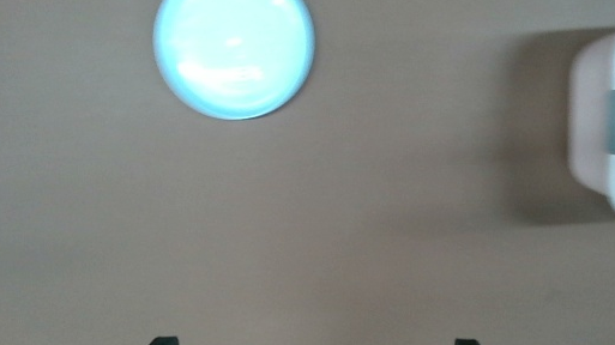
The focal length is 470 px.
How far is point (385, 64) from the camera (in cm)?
59.3
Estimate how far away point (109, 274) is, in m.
0.63
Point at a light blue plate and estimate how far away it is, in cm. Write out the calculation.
Pixel: (234, 40)
Edge pixels: (154, 40), (313, 40)
Size in the image = 313 - 154 = 159 px
True size ≈ 19.5 cm
Depth = focal length × true size / size in the image = 470 × 19.5 / 159 = 57.6 cm
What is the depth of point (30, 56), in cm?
57.6
